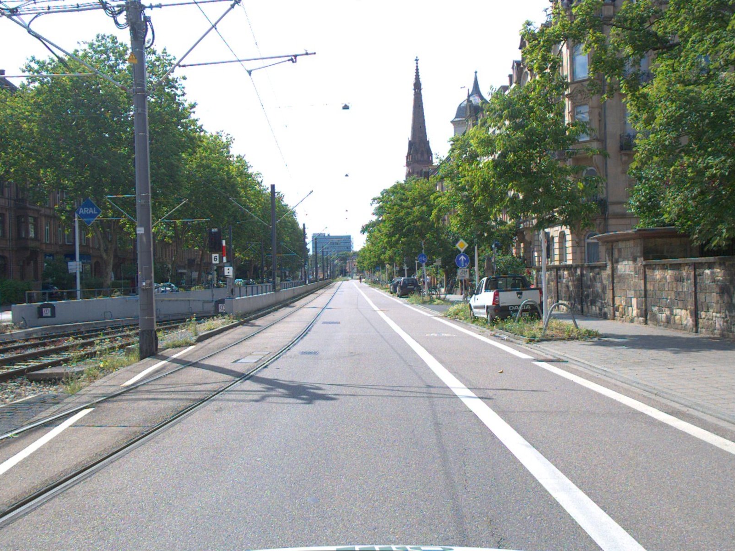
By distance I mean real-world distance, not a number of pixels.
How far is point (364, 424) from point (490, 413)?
1551mm

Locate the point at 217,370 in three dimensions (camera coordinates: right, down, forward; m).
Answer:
(-2.51, 1.52, 12.40)

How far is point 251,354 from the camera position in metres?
15.1

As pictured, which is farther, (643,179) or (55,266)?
(55,266)

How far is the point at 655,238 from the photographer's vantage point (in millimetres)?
21166

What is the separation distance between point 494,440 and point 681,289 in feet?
45.3

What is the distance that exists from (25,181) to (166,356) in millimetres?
51461

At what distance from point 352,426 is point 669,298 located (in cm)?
1459

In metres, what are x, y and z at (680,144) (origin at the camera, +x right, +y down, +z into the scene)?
(6.67, -2.67, 15.92)

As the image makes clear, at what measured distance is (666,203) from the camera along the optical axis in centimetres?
1663

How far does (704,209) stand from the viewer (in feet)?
51.1

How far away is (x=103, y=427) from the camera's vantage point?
765cm

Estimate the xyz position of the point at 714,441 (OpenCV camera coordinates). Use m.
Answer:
(3.28, 1.50, 7.09)

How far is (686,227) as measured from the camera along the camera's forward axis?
1967 centimetres

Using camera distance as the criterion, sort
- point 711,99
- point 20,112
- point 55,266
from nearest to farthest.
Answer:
point 711,99
point 20,112
point 55,266

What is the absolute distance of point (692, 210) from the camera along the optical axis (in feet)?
63.5

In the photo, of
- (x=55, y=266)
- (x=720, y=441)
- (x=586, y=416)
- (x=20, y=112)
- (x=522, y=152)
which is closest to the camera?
(x=720, y=441)

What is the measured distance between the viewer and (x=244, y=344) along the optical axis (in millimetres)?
17613

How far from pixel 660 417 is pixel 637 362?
4.75 metres

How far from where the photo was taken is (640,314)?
71.2 ft

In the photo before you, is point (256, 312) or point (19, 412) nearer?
point (19, 412)

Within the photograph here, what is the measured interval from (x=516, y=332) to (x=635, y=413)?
34.8 feet

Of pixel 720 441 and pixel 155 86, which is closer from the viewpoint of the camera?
pixel 720 441
